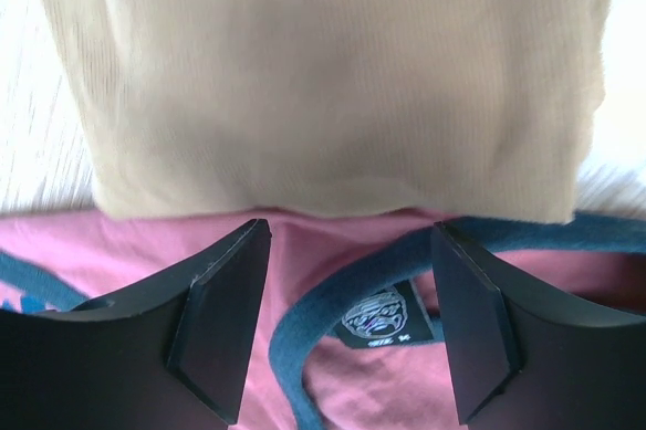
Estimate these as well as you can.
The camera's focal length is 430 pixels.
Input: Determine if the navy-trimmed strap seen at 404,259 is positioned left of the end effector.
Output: No.
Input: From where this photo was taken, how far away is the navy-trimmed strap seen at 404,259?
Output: 6.2 inches.
